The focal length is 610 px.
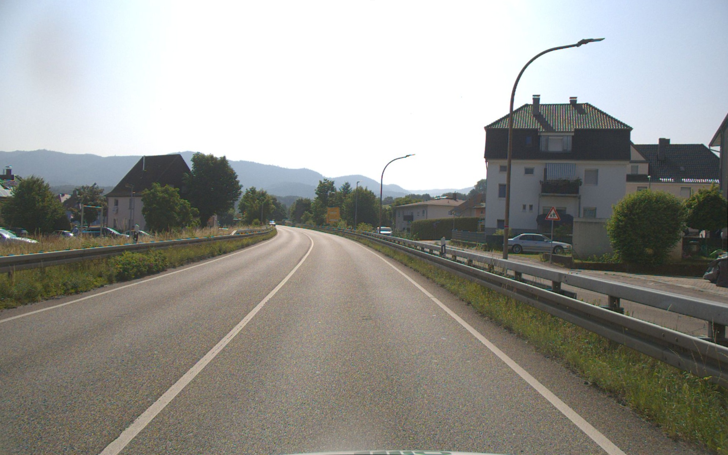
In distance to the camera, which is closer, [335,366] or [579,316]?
[335,366]

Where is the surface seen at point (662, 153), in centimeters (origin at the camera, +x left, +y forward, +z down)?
(-3622, 7586, -831)

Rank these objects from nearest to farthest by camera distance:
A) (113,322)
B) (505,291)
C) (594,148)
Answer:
1. (113,322)
2. (505,291)
3. (594,148)

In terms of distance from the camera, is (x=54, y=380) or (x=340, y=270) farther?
(x=340, y=270)

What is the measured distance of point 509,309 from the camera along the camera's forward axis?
34.7 feet

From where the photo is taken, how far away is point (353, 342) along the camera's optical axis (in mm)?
8257

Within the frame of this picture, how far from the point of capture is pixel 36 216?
7019cm

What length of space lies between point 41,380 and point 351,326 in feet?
14.8

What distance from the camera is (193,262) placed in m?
24.2

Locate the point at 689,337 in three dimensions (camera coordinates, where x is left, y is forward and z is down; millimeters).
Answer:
(-2680, 5136, 907)

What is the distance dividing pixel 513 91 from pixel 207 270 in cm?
1118

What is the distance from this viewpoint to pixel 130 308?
11.3 m

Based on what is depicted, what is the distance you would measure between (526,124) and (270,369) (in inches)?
2110

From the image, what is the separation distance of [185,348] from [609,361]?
4943mm

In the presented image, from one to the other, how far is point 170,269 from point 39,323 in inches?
436

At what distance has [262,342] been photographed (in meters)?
8.07

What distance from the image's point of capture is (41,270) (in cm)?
1302

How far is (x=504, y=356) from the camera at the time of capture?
7350 mm

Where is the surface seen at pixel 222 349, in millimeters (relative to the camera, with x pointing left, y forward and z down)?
(1841, 7619, 1487)

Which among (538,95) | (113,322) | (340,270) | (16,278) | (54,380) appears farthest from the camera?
(538,95)

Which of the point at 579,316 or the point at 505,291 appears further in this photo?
the point at 505,291

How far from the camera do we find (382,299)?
13.0 metres

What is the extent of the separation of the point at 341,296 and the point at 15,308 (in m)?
6.24
